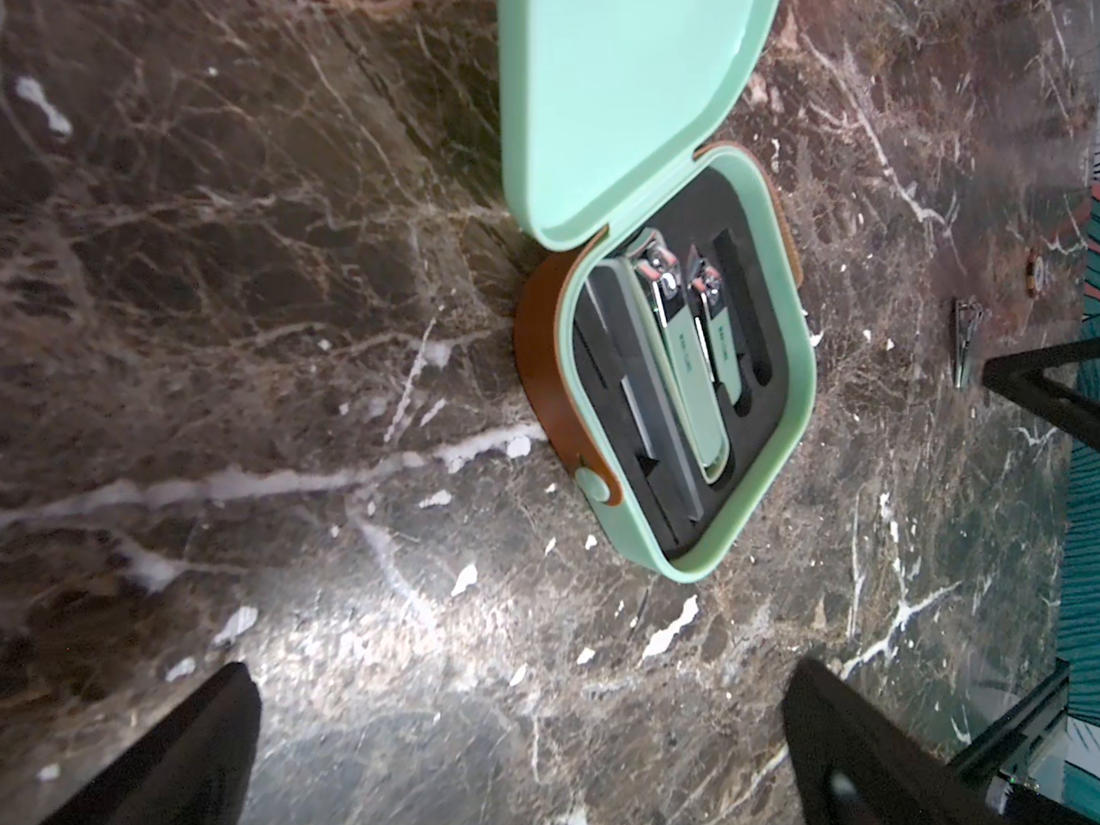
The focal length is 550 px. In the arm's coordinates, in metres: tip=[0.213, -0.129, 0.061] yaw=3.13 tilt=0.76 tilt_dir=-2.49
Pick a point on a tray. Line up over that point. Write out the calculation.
Tray: pixel (603, 380)
Where the gripper would land: (399, 596)
Offset right in the image ≈ 0.051 m
Offset up in the image ≈ 0.049 m
Image right, in the arm's axes = (cos(yaw), sin(yaw)) = (cos(3.13), sin(3.13)) = (-1.000, 0.012)
Image up, in the arm's axes = (-sin(yaw), cos(yaw)) = (-0.012, -1.000)
Move = offset right * image right + offset up * image up = 0.051 * (-1.000, 0.012) + 0.049 * (-0.012, -1.000) = (-0.052, -0.048) m
Goal = tip + move = (0.213, -0.129) + (-0.052, -0.048) = (0.161, -0.177) m
Distance to move = sqrt((-0.052)^2 + (-0.048)^2) = 0.071 m
Lined up to begin with (within 0.02 m)? 0.071 >= 0.02, so no
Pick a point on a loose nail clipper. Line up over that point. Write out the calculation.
Loose nail clipper: pixel (965, 343)
Where the gripper would land: (399, 596)
Offset right in the image ≈ 0.397 m
Offset up in the image ≈ 0.065 m
Image right, in the arm's axes = (cos(yaw), sin(yaw)) = (cos(3.13), sin(3.13)) = (-1.000, 0.012)
Image up, in the arm's axes = (-sin(yaw), cos(yaw)) = (-0.012, -1.000)
Move = offset right * image right + offset up * image up = 0.397 * (-1.000, 0.012) + 0.065 * (-0.012, -1.000) = (-0.398, -0.060) m
Goal = tip + move = (0.213, -0.129) + (-0.398, -0.060) = (-0.185, -0.189) m
Distance to move = sqrt((-0.398)^2 + (-0.060)^2) = 0.402 m
Lined up to begin with (within 0.02 m)? 0.402 >= 0.02, so no
